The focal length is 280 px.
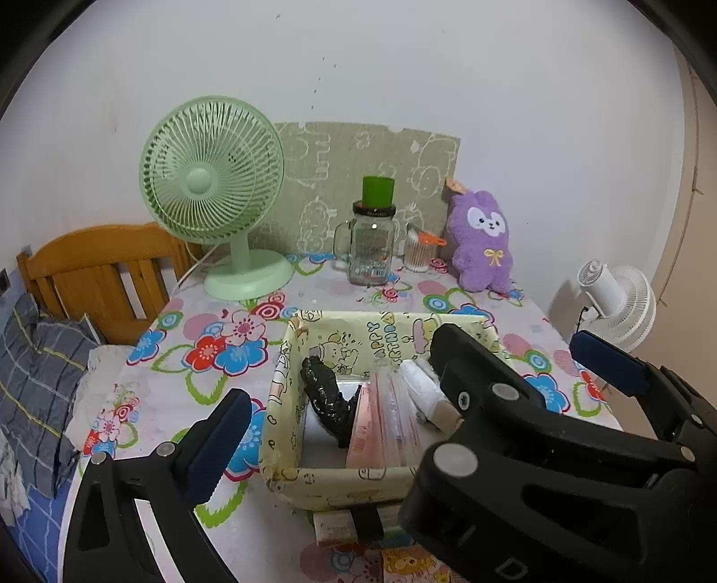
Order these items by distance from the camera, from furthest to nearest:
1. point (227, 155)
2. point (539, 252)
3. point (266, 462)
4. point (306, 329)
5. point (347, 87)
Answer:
point (539, 252)
point (347, 87)
point (227, 155)
point (306, 329)
point (266, 462)

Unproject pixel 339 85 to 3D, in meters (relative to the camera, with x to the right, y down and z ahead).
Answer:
(-0.042, -0.433, 0.391)

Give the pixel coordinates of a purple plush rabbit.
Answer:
[484, 242]

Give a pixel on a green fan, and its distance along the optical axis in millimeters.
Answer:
(210, 179), 275 millimeters

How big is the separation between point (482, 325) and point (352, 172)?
40.7cm

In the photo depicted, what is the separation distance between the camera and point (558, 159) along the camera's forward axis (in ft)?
1.572

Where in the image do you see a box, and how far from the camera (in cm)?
(279, 403), 17.5 cm

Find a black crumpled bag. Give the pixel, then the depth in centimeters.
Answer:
(324,394), 23.0 centimeters

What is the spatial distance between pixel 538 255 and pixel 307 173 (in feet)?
2.065

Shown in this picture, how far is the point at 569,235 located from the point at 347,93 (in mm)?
687

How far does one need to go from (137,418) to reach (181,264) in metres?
0.406

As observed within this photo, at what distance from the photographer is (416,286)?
501mm

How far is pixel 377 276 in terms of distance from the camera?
0.476m

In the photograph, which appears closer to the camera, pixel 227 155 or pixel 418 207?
pixel 227 155

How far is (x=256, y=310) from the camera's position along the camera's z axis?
1.358 feet

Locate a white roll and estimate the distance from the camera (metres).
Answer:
(421,387), 0.239 metres

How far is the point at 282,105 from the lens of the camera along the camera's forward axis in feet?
1.323

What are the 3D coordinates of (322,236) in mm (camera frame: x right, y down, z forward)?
(-85, -168, 579)

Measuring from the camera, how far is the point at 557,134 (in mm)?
439

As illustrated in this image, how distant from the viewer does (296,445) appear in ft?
0.640

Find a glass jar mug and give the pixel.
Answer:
(372, 246)

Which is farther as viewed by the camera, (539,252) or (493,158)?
(539,252)

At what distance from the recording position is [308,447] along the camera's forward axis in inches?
9.20
